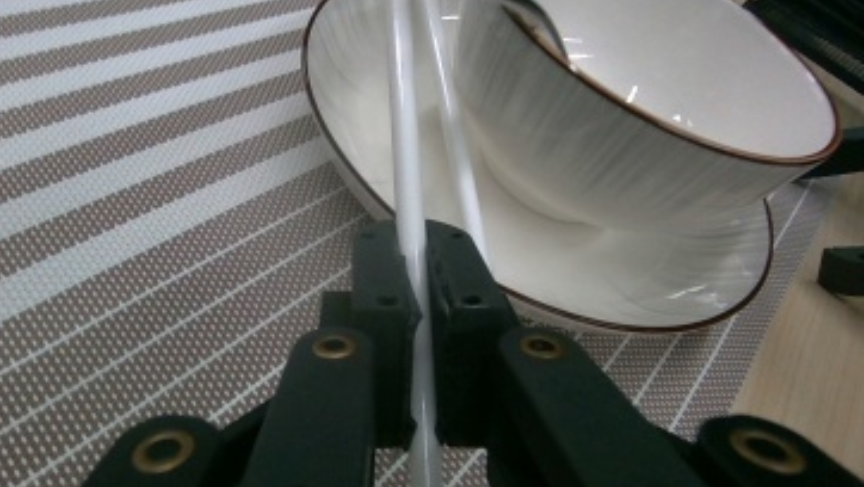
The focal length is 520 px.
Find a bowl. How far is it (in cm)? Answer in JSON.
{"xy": [643, 137], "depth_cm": 12.2}
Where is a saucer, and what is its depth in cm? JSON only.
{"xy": [588, 278], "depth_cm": 17.7}
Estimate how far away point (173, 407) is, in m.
0.125
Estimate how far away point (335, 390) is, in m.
0.063
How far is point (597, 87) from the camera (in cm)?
12.0
